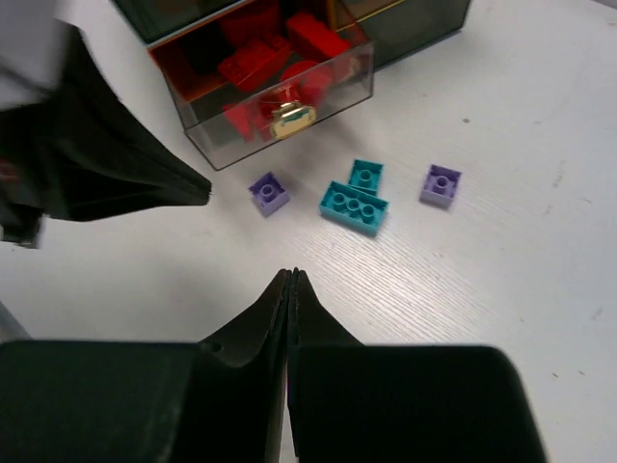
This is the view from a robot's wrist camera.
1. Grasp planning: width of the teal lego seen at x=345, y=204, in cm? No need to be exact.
4 centimetres
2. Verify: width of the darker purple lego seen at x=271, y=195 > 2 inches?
no
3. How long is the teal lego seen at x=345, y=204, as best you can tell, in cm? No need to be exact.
7 centimetres
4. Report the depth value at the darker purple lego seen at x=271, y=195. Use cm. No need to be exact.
40 centimetres
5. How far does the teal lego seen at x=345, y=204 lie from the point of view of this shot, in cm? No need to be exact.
39 centimetres
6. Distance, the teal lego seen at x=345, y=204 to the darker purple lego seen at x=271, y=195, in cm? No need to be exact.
8 centimetres
